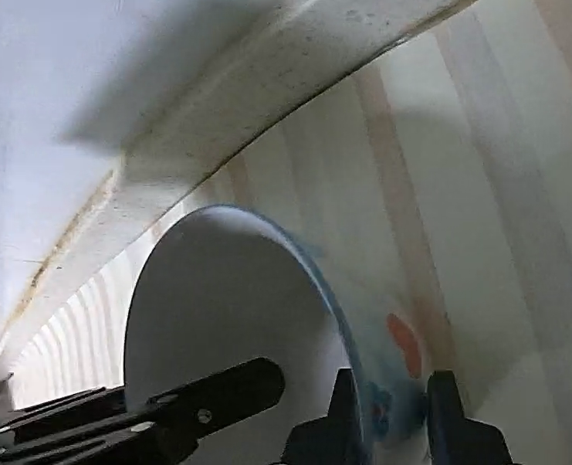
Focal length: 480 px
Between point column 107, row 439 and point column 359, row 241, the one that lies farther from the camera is point column 359, row 241.
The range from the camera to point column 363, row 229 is 170 millimetres.
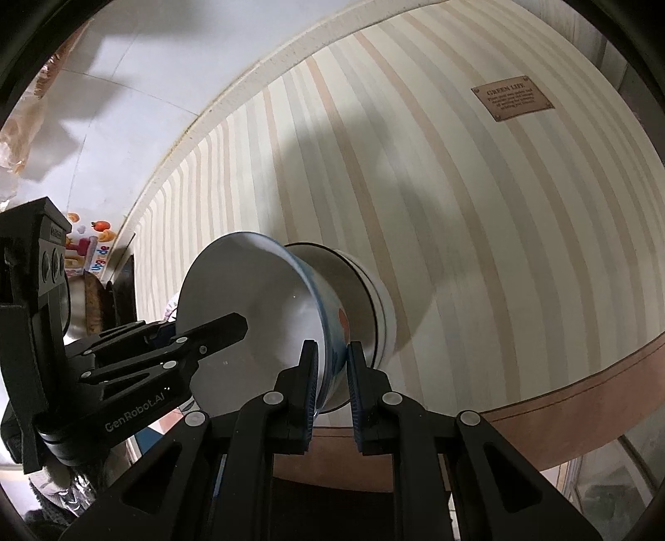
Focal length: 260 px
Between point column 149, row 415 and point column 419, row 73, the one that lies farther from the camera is point column 419, row 73.
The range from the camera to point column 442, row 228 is 189 millimetres.
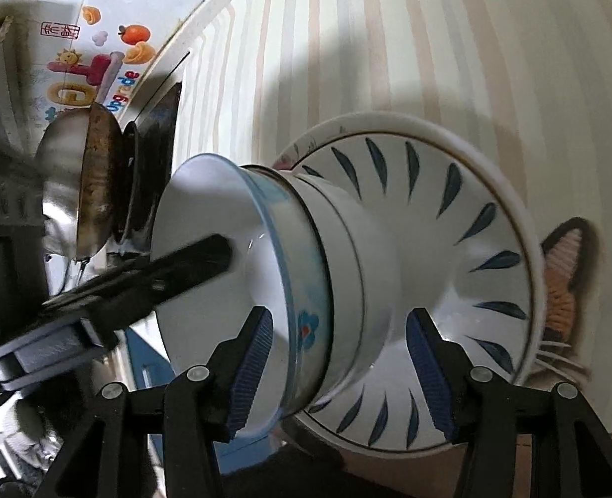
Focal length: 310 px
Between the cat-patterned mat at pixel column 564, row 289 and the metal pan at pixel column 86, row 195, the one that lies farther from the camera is the metal pan.
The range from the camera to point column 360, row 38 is 201 millimetres.
